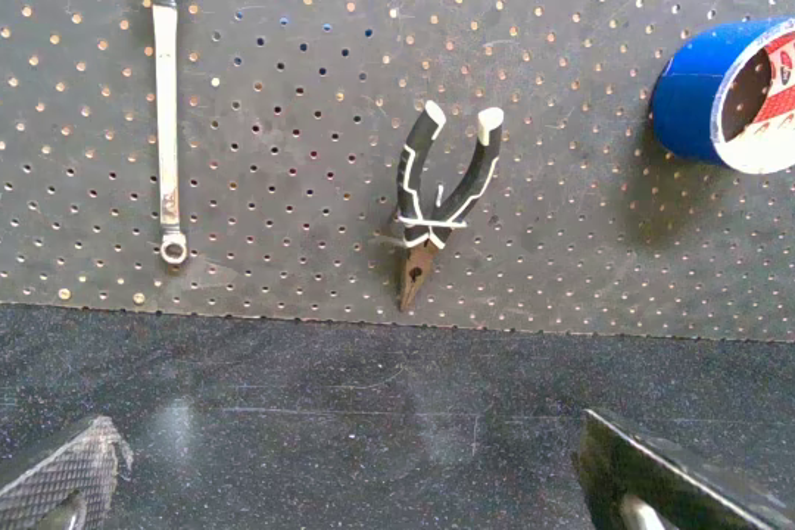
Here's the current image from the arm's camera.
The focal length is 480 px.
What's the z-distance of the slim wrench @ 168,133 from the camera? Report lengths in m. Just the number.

0.296

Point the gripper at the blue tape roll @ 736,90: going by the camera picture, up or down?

up

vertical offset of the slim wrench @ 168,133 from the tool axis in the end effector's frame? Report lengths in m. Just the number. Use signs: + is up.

0.016

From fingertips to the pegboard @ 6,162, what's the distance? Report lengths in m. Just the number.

0.306

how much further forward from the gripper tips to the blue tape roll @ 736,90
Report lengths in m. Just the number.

0.262

